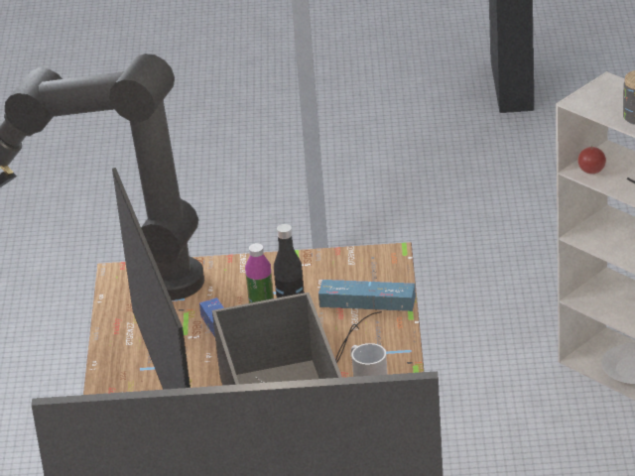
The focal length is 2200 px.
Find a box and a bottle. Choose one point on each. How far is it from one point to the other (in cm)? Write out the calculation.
Box: pixel (367, 295), depth: about 465.8 cm
Bottle: pixel (258, 275), depth: about 462.9 cm
Offset in the image plane: about 23.4 cm
Depth offset = 465.8 - 462.9 = 2.9 cm
Straight-line distance = sqrt(offset in the image plane^2 + depth offset^2) = sqrt(23.4^2 + 2.9^2) = 23.6 cm
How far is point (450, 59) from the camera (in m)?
7.191
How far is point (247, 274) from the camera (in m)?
4.642
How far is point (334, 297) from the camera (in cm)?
467.3
